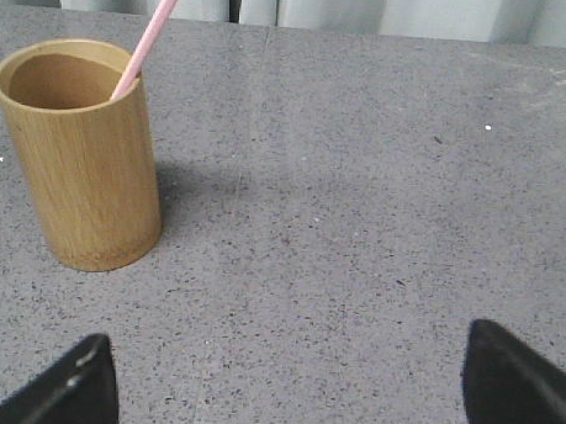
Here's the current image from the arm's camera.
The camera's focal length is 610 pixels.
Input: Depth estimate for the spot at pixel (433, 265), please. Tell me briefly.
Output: About 42.9 cm from the camera.
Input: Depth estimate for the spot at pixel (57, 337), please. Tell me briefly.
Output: About 37.0 cm from the camera.
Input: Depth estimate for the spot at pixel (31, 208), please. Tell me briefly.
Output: About 44.8 cm from the camera.
